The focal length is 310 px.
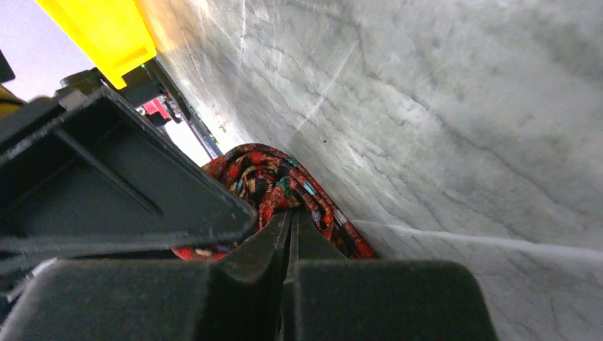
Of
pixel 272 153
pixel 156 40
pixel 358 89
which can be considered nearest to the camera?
pixel 358 89

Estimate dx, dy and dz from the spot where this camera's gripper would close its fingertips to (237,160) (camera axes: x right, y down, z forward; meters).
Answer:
(-0.026, -0.022, -0.009)

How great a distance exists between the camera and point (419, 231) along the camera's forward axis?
7.5 centimetres

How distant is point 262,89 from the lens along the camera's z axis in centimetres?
11.4

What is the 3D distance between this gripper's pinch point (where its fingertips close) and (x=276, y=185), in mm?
23

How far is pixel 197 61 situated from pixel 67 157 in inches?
3.89

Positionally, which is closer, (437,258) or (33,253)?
(437,258)

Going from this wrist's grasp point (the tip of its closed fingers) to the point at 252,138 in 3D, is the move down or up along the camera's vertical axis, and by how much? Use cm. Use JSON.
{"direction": "up", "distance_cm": 3.7}

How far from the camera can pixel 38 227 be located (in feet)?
0.364

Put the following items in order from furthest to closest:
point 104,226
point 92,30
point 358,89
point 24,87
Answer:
point 24,87, point 92,30, point 104,226, point 358,89

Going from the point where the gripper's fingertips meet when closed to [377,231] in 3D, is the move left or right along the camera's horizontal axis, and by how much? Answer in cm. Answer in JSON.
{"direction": "right", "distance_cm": 2.8}

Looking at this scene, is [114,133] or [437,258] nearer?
[437,258]

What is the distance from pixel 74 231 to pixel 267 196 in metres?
0.072

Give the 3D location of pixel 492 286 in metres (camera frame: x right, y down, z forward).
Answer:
(0.038, 0.024, 0.062)

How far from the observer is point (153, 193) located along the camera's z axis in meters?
0.121

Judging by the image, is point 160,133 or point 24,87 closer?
point 160,133

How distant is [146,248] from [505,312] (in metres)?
0.112

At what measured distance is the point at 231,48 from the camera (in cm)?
11.7

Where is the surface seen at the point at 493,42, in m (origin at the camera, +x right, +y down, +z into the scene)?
(0.021, -0.014, 0.034)

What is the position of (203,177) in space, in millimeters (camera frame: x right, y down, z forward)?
(-42, 4, 124)

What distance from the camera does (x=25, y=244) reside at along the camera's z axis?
0.101m

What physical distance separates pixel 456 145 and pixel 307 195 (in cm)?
8.1

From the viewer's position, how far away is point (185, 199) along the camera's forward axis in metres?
0.121

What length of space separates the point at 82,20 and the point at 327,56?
0.279m

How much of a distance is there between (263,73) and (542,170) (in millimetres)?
85

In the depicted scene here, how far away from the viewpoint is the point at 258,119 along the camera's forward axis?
0.478 ft

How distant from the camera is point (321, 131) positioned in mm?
90
